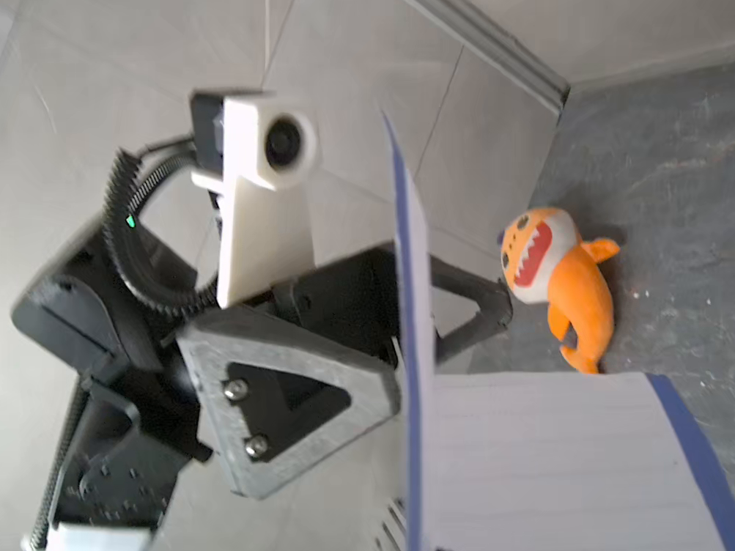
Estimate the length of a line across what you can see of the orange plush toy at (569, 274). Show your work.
Physical size: about 17.7 cm
Opposite edges: (522, 214), (612, 329)
Size in the image = sqrt((612 - 522)^2 + (329 - 214)^2) = 146 px
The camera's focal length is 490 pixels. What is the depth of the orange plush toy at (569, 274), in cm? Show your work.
Distance from the camera = focal length * physical size / size in the image = 490 * 17.7 / 146 = 59.4 cm
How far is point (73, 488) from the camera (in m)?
0.25
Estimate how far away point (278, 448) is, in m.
0.17
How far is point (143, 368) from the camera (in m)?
0.24
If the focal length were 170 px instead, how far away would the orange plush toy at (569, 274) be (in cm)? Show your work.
Distance from the camera = focal length * physical size / size in the image = 170 * 17.7 / 146 = 20.6 cm
